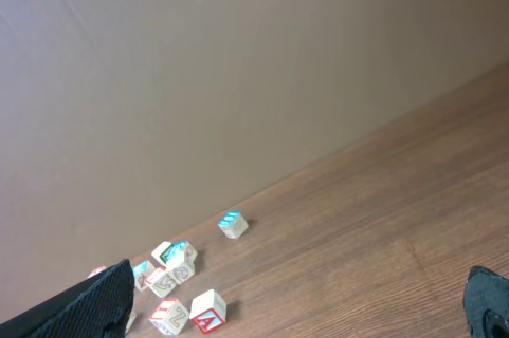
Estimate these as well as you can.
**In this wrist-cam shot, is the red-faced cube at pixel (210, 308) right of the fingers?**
no

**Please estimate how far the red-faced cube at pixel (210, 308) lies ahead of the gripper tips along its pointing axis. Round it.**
20 cm

